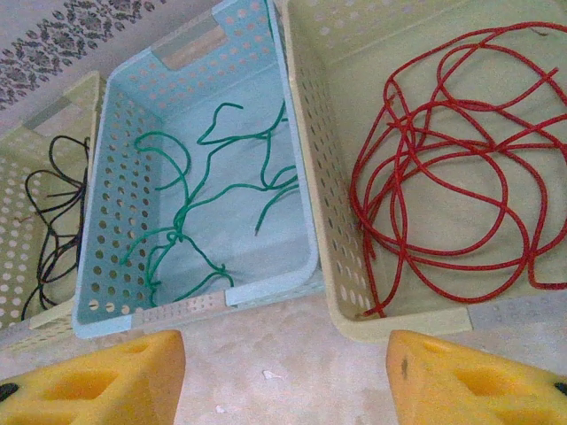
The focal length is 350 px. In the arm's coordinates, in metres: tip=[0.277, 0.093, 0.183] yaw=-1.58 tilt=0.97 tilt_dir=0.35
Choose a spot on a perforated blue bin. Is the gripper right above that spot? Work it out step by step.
Perforated blue bin: pixel (223, 57)
Spot straight below the gripper: (403, 364)
Error right in the image ≈ -0.138 m
Error up in the image ≈ 0.313 m
Image right, in the arm's axes = (cos(yaw), sin(yaw)) = (cos(-1.58), sin(-1.58)) = (-0.009, -1.000)
Image up, in the arm's axes = (-sin(yaw), cos(yaw)) = (1.000, -0.009)
Move = error right × image right + error up × image up = -0.138 × (-0.009, -1.000) + 0.313 × (1.000, -0.009) = (0.314, 0.135) m
Target = tip + move = (0.277, 0.093) + (0.314, 0.135) = (0.591, 0.228) m
Length of the move = √(0.314² + 0.135²) = 0.342 m
Lined up (within 0.02 m)? 0.342 ≥ 0.02, so no
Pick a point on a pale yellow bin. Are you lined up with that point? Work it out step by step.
Pale yellow bin: pixel (345, 44)
Spot straight below the gripper: (403, 364)
Error right in the image ≈ -0.009 m
Error up in the image ≈ 0.290 m
Image right, in the arm's axes = (cos(yaw), sin(yaw)) = (cos(-1.58), sin(-1.58)) = (-0.009, -1.000)
Image up, in the arm's axes = (-sin(yaw), cos(yaw)) = (1.000, -0.009)
Move = error right × image right + error up × image up = -0.009 × (-0.009, -1.000) + 0.290 × (1.000, -0.009) = (0.290, 0.006) m
Target = tip + move = (0.277, 0.093) + (0.290, 0.006) = (0.567, 0.099) m
Length of the move = √(0.290² + 0.006²) = 0.290 m
Lined up (within 0.02 m)? 0.290 ≥ 0.02, so no
